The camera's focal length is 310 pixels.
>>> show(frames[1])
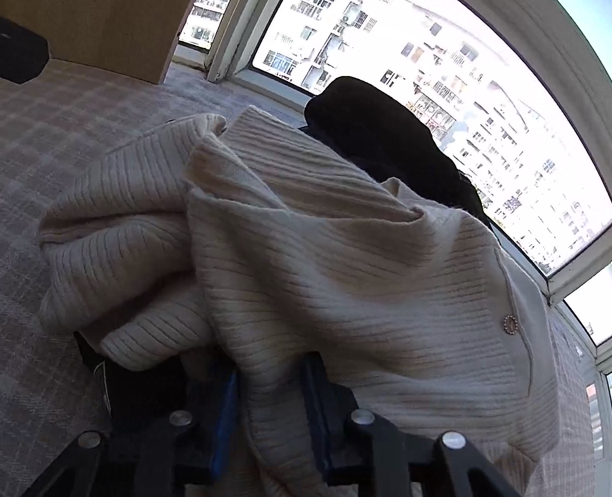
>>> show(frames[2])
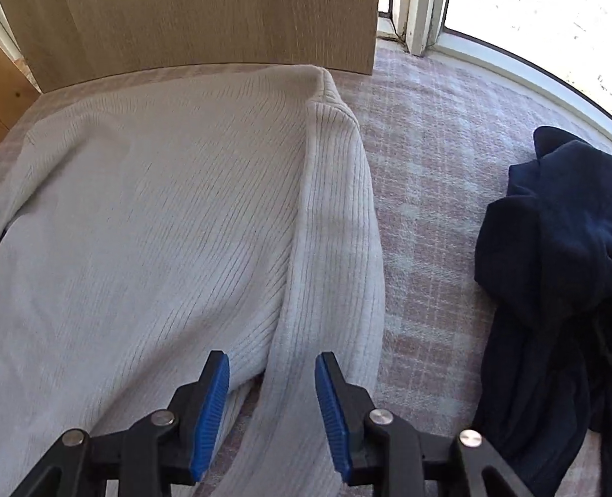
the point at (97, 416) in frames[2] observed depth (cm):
12.3
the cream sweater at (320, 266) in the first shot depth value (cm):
10.4
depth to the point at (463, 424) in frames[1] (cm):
8.7
